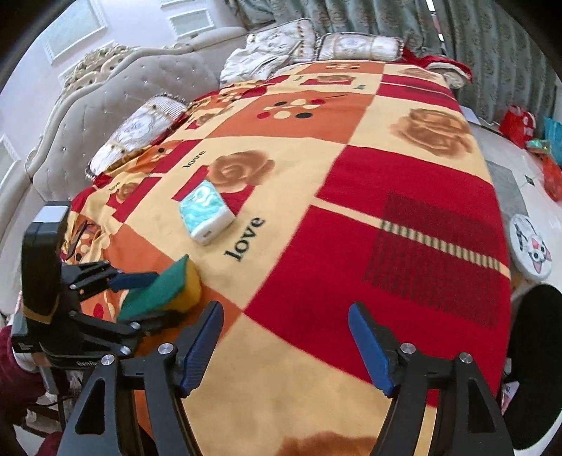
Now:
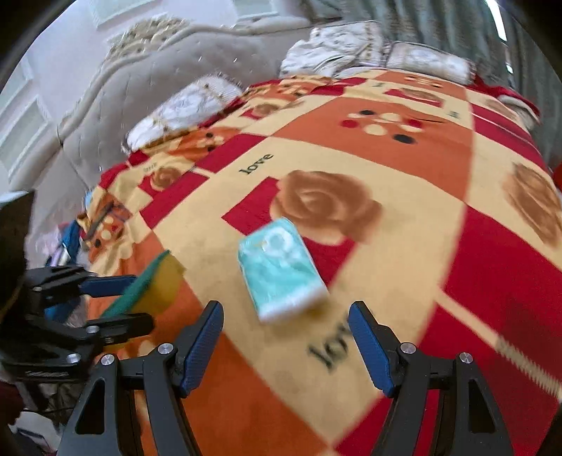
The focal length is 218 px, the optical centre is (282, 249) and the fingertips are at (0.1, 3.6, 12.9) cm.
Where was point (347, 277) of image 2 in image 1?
[247, 206]
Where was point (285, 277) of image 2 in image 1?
[205, 210]
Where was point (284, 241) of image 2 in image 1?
[205, 192]
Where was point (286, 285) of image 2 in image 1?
[206, 215]
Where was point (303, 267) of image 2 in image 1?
[216, 202]
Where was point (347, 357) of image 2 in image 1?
[248, 249]
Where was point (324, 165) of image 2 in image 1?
[240, 148]
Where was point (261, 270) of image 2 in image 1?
[191, 212]
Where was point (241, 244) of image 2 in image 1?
[180, 203]
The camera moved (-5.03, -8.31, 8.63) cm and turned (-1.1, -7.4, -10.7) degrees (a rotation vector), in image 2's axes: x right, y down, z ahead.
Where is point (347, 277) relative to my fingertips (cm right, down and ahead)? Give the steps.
Same point in image 1: (247, 206)
Lens distortion: small
Corrected for the turn = (247, 206) rotated by (1.1, 7.4, 10.7) degrees = (284, 199)
Parallax in y = 199 - 277 = -78 px
Pixels from centre = 199 - 249 = -50 px
Depth = (focal length × move down - pixels from centre × move ahead) / parallax = (218 × (-8.31) - (-50) × 8.63) / (-78) = (-1811.58 - (-431.5)) / (-78) = -1380.08 / (-78) = 17.7 cm
Right of the camera ≈ 5.5 cm
Down from the camera ≈ 2.4 cm
Offset = (right, down, depth) - fingertips = (5.5, 2.4, 17.7) - (0.1, 3.6, 12.9) = (5.4, -1.2, 4.8) cm
Between the fingers? no
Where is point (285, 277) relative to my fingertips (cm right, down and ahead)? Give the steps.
Same point in image 1: (205, 210)
Lens distortion: small
Corrected for the turn = (205, 210) rotated by (1.1, 7.4, 10.7) degrees = (244, 196)
Parallax in y = 196 - 277 = -81 px
Pixels from centre = 196 - 249 = -53 px
Depth = (focal length × move down - pixels from centre × move ahead) / parallax = (218 × (-8.31) - (-53) × 8.63) / (-81) = (-1811.58 - (-457.39)) / (-81) = -1354.19 / (-81) = 16.7 cm
Right of the camera = (x - centre x) × depth / focal length = (285 - 282) × 16.7 / 218 = 0.2 cm
Down from the camera = (y - centre y) × depth / focal length = (277 - 249) × 16.7 / 218 = 2.1 cm
Offset = (right, down, depth) - fingertips = (0.2, 2.1, 16.7) - (0.1, 3.6, 12.9) = (0.1, -1.5, 3.8) cm
Between the fingers? no
